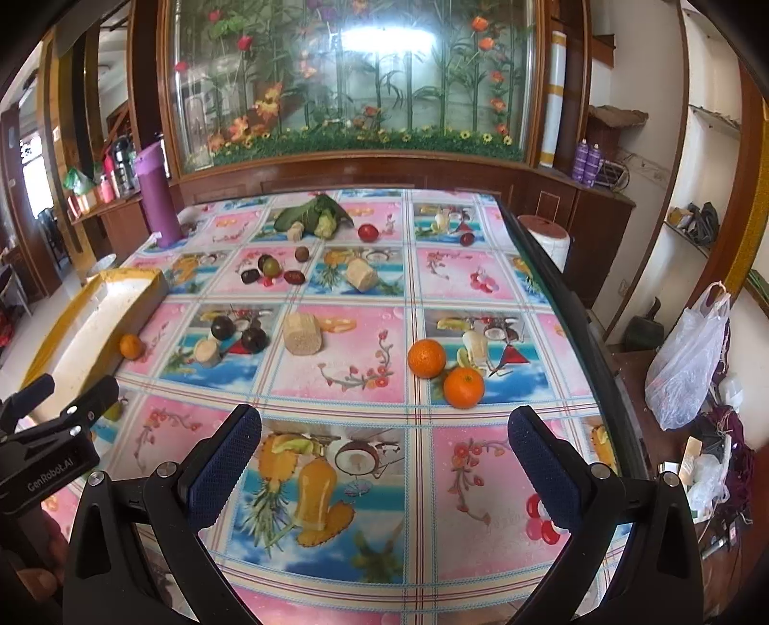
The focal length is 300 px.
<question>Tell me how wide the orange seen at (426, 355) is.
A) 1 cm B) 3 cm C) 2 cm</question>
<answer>B</answer>
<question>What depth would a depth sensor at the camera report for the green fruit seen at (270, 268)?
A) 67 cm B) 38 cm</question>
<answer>B</answer>
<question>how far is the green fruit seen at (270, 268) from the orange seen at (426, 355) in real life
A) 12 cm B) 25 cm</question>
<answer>B</answer>
